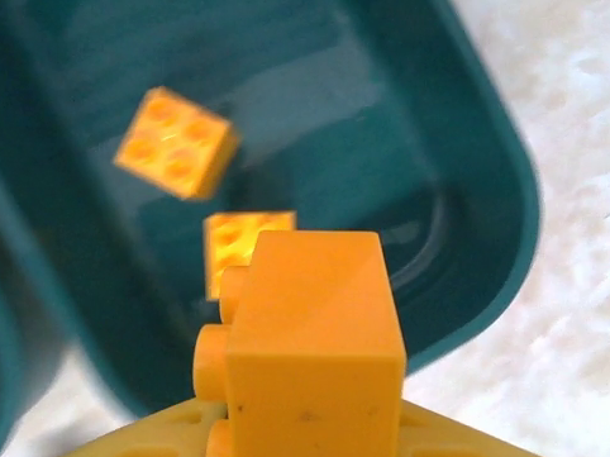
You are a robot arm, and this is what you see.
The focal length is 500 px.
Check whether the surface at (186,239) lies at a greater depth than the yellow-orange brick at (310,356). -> Yep
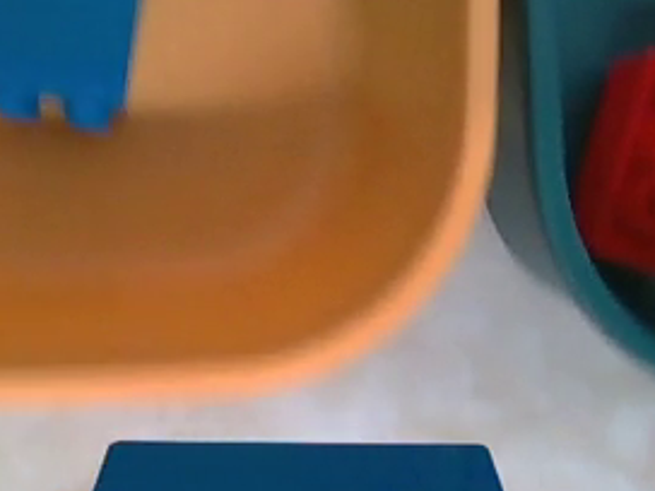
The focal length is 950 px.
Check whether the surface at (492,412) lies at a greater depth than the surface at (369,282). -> Yep
